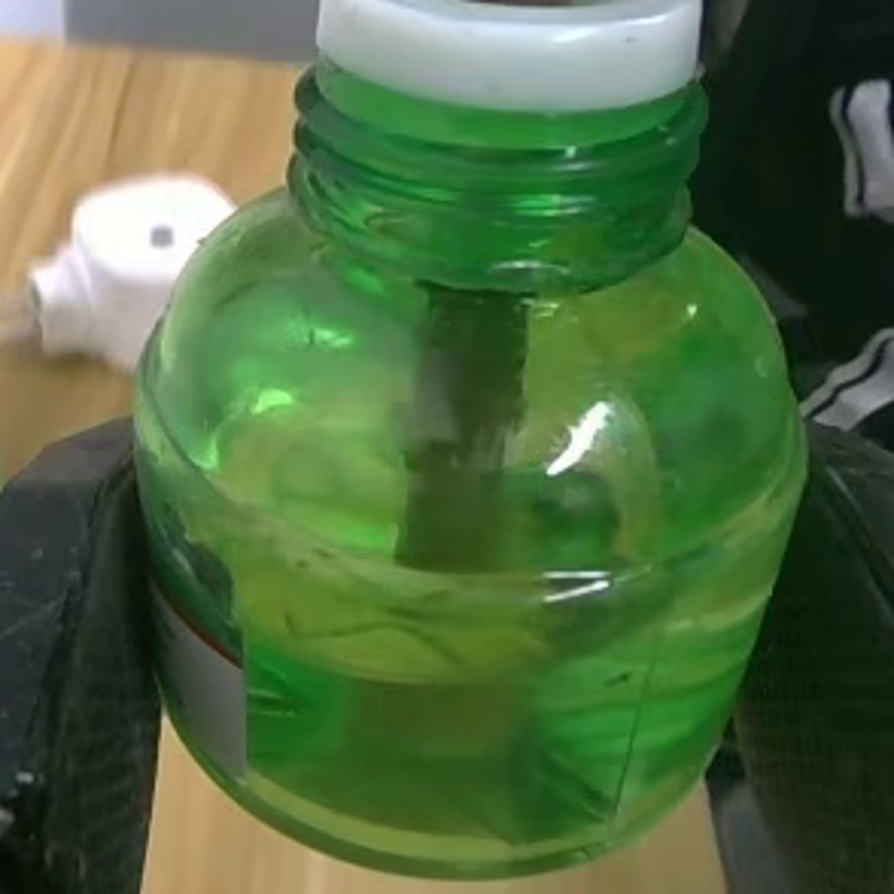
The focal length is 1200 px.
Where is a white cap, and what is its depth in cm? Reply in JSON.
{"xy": [615, 50], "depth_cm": 6.1}
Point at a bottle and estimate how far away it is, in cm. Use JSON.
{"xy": [472, 451], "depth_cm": 6.6}
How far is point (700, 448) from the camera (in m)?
0.070
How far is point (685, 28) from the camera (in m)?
0.064
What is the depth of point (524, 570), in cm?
6.7
